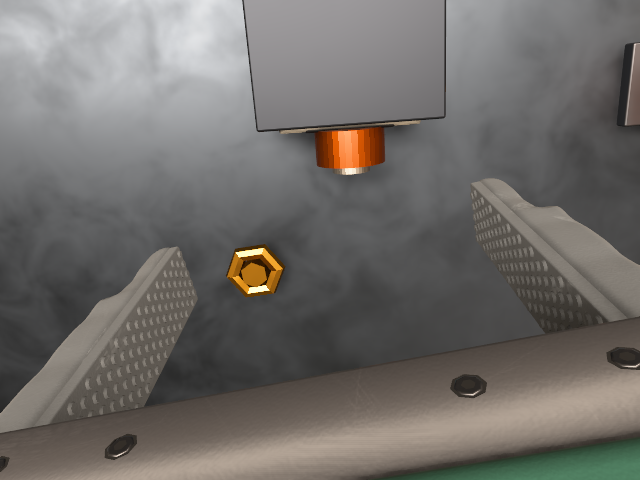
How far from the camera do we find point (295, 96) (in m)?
0.353

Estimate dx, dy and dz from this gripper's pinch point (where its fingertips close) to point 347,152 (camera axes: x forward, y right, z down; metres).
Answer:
(0.183, 0.018, -0.068)

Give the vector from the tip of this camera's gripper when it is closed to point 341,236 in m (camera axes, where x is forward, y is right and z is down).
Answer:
(0.293, 0.018, -0.005)

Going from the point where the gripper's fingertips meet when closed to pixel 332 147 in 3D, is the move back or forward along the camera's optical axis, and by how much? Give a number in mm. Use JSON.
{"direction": "forward", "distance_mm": 186}

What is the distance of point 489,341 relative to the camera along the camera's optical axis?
512 mm

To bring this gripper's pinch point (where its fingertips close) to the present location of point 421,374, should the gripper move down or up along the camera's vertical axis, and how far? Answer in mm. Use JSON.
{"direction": "down", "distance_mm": 18}

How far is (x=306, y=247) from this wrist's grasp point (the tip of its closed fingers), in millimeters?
297

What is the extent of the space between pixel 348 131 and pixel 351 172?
35 millimetres

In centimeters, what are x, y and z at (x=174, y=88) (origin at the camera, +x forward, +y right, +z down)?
(43.8, -13.1, -13.6)

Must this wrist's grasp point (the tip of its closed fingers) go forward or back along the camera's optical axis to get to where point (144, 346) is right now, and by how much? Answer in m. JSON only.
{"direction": "back", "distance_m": 0.041}

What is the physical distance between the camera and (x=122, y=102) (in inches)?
17.40

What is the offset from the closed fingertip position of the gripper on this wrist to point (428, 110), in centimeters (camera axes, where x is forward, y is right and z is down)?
(16.9, 7.6, -9.6)

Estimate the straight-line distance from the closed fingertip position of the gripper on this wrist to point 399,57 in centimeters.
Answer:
21.2

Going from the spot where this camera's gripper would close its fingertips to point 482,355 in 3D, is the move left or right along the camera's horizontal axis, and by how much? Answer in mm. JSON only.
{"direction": "right", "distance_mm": 21}

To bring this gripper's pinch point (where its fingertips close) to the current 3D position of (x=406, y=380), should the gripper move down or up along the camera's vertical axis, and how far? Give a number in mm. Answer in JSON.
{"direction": "down", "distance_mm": 19}

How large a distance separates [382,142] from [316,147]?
52 mm

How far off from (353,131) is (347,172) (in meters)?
0.036

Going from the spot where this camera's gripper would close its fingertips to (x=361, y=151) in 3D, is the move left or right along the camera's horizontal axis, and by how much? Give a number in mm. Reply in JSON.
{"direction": "right", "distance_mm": 29}

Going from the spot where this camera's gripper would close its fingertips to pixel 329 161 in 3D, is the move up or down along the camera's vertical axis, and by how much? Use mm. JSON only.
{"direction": "up", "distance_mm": 62}

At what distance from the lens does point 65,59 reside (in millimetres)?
431
